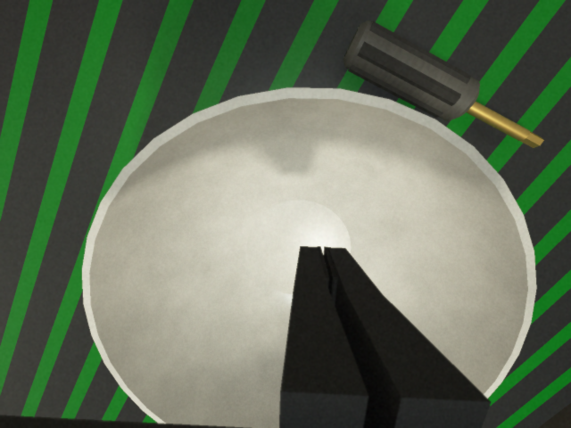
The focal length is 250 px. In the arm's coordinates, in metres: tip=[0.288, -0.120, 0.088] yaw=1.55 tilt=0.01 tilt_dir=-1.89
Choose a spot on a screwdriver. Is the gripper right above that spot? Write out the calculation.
Screwdriver: pixel (422, 79)
Going straight down, the gripper lands at: (309, 211)
Gap right in the image ≈ 0.051 m
Gap up in the image ≈ 0.077 m
Image right, in the arm's axes = (cos(yaw), sin(yaw)) = (cos(1.55), sin(1.55)) = (0.021, 1.000)
Image up, in the arm's axes = (-sin(yaw), cos(yaw)) = (-1.000, 0.021)
Move = gap right × image right + gap up × image up = 0.051 × (0.021, 1.000) + 0.077 × (-1.000, 0.021) = (-0.076, 0.053) m
Target = tip + move = (0.288, -0.120) + (-0.076, 0.053) = (0.212, -0.067) m
Length of the move = √((-0.076)² + 0.053²) = 0.093 m
Lined up (within 0.02 m)? 0.093 ≥ 0.02, so no
